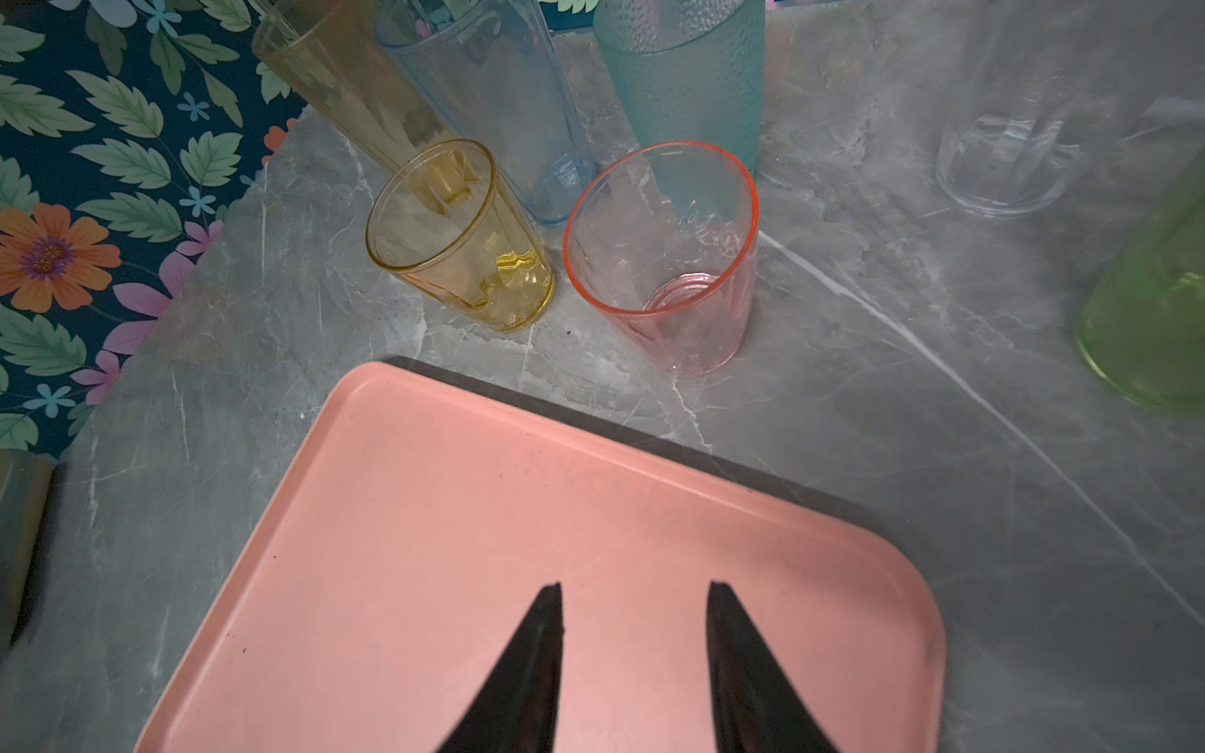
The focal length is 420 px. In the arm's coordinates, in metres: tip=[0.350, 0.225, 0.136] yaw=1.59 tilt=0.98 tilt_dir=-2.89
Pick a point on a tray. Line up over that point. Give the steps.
Tray: pixel (445, 500)
Where the gripper would land: (709, 599)
Gap right in the image ≈ -0.155 m
Gap up in the image ≈ 0.051 m
Image right, in the arm's axes = (cos(yaw), sin(yaw)) = (cos(1.59), sin(1.59)) = (-0.019, 1.000)
Image up, in the arm's axes = (-sin(yaw), cos(yaw)) = (-1.000, -0.019)
Move = gap right · image right + gap up · image up = -0.155 · (-0.019, 1.000) + 0.051 · (-1.000, -0.019) = (-0.048, -0.156) m
New position = tip + move = (0.350, 0.225) + (-0.048, -0.156) = (0.302, 0.069) m
Distance to move = √((-0.048)² + (-0.156)²) = 0.163 m
Lined up before the move (within 0.02 m)? 0.163 ≥ 0.02, so no
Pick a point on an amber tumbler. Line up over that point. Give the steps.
Amber tumbler: pixel (441, 218)
Where the gripper would land: (709, 599)
Gap right in the image ≈ -0.141 m
Gap up in the image ≈ 0.206 m
Image right, in the arm's axes = (cos(yaw), sin(yaw)) = (cos(1.59), sin(1.59)) = (-0.019, 1.000)
Image up, in the arm's axes = (-sin(yaw), cos(yaw)) = (-1.000, -0.019)
Move = gap right · image right + gap up · image up = -0.141 · (-0.019, 1.000) + 0.206 · (-1.000, -0.019) = (-0.203, -0.145) m
New position = tip + move = (0.350, 0.225) + (-0.203, -0.145) = (0.147, 0.080) m
Distance to move = √((-0.203)² + (-0.145)²) = 0.249 m
Lined up before the move (within 0.02 m)? 0.249 ≥ 0.02, so no
